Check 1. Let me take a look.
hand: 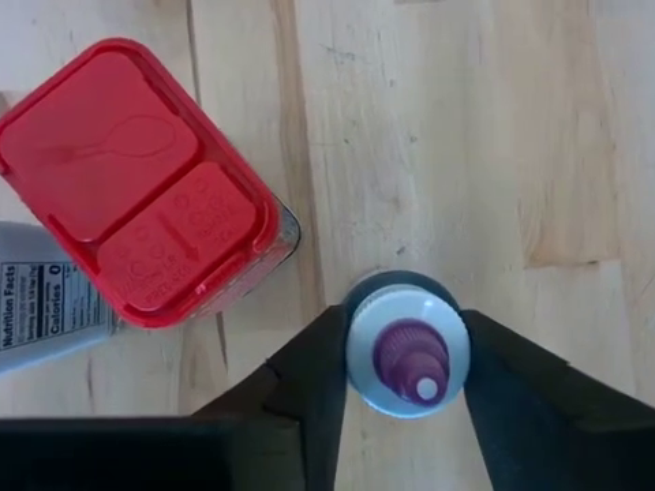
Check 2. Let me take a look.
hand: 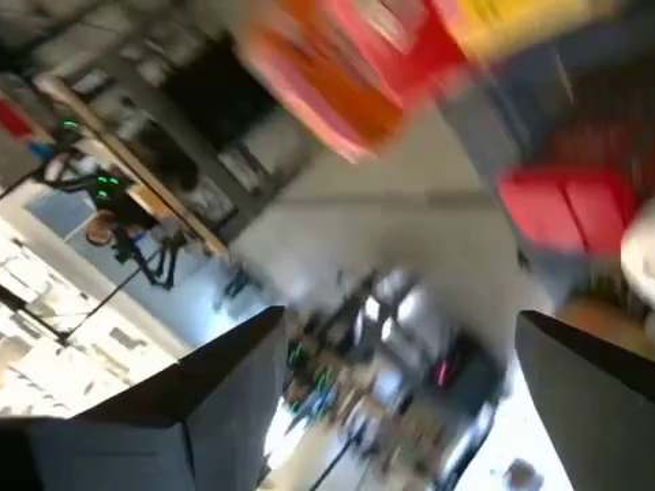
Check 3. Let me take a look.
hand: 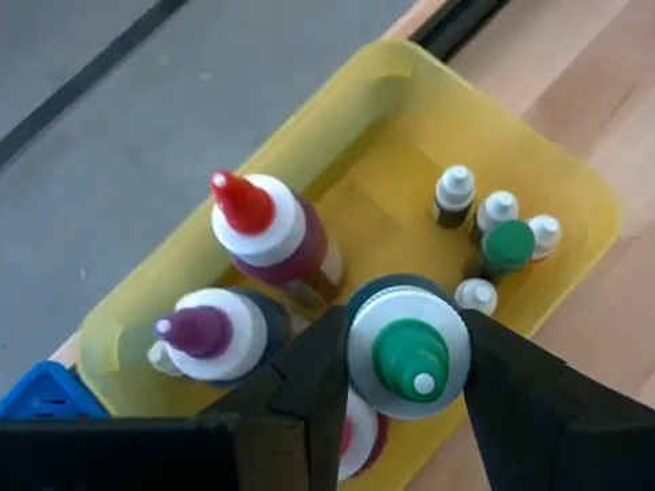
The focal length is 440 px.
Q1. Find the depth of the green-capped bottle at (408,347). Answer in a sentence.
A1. The camera is 8.3 cm from the green-capped bottle at (408,347).

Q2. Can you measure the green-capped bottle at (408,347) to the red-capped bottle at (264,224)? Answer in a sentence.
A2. I'd say 6.8 cm.

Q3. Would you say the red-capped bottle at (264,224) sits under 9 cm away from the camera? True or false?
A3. false

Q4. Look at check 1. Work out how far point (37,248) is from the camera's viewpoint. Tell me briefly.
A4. Looks like 13.6 cm.

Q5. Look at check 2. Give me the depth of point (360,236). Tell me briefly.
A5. Estimated at 296.2 cm.

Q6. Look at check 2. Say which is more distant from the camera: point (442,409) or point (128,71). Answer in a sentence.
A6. That would be point (442,409).

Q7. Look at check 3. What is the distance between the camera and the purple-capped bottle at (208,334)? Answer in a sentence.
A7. Its depth is about 12.4 cm.

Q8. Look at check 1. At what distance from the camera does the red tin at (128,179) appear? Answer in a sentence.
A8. That's 10.9 cm.

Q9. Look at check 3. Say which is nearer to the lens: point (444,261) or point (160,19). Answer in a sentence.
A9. Point (444,261) sits closer.

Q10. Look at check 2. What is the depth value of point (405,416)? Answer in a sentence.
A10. Point (405,416) sits about 312.4 cm away.

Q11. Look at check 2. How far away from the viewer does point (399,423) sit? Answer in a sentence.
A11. That's 312.9 cm.

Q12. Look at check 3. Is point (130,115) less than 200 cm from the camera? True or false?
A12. true

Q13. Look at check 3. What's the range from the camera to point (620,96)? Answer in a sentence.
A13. The depth is 23.2 cm.

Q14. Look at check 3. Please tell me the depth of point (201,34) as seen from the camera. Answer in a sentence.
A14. I'd say 134.8 cm.

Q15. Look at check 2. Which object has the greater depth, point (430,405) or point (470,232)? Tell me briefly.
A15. Probably point (430,405).

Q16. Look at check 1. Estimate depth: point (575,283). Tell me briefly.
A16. 18.6 cm, roughly.

